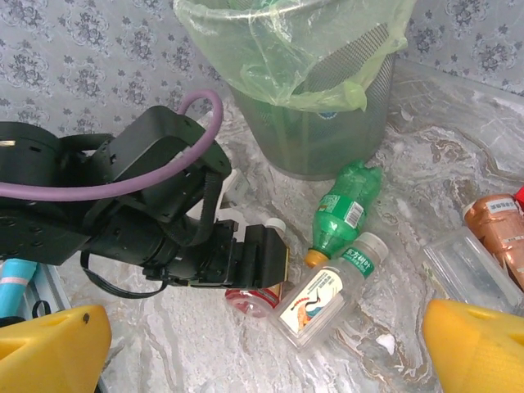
[INFO] the green bottle ahead of fingertips along the approach axis (meters): 0.28
[INFO] TCP lateral offset to the green bottle (meters): 0.09 right
